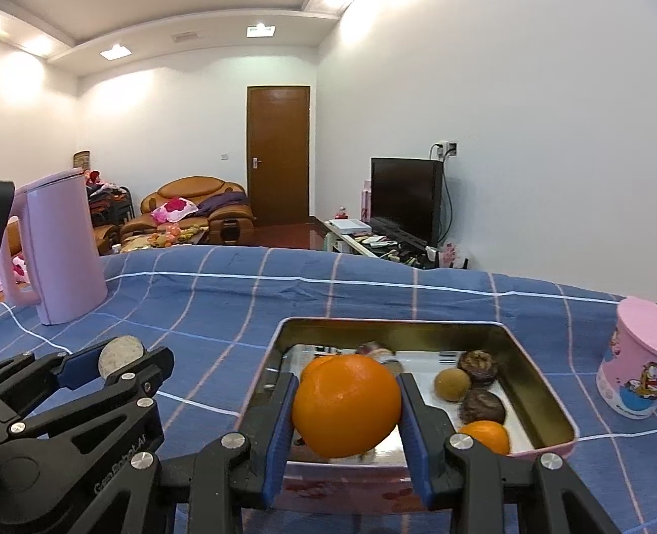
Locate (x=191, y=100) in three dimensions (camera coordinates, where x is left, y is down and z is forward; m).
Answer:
(1.881, -2.332, 3.540)

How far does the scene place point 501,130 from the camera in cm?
113.4

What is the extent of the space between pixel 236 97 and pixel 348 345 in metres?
4.43

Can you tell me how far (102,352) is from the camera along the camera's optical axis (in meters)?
0.14

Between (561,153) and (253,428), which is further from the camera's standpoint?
(561,153)

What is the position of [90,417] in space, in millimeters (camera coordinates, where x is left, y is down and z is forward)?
(92, 53, 82)

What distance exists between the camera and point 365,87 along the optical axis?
8.047ft

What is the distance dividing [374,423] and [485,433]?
11.2 cm

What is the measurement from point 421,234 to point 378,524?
158.9 centimetres

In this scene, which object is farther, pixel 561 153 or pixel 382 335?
pixel 561 153

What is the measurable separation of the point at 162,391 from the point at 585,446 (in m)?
0.36

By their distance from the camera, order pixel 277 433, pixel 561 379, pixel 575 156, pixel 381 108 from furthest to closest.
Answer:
pixel 381 108, pixel 575 156, pixel 561 379, pixel 277 433

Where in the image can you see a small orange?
[485,436]

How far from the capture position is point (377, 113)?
7.501ft

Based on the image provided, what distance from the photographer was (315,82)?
3.95 m

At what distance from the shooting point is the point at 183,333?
31.9 cm

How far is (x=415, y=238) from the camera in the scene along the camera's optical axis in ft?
5.38

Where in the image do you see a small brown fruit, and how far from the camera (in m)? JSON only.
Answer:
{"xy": [452, 384], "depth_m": 0.214}

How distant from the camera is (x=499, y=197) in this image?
1.21m

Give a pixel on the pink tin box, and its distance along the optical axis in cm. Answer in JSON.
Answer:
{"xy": [550, 411], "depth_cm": 15.2}
